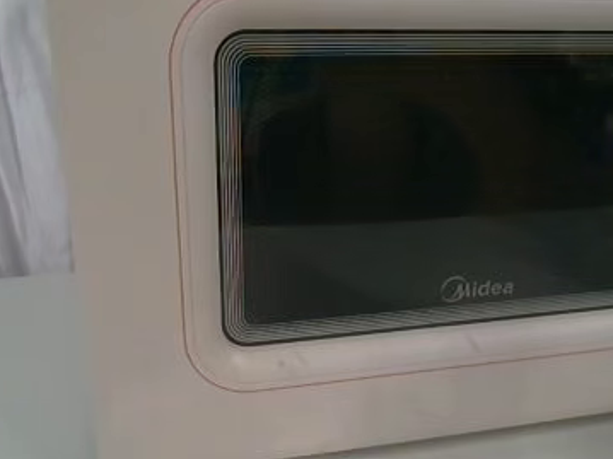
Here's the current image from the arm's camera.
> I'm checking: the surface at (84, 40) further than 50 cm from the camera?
No.
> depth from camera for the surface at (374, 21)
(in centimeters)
24 cm.
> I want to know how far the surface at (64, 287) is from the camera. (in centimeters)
50 cm.
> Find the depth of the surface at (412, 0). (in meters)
0.24 m.
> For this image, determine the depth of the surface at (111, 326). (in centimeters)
26 cm.
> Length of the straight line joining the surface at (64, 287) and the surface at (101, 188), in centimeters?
29 cm.
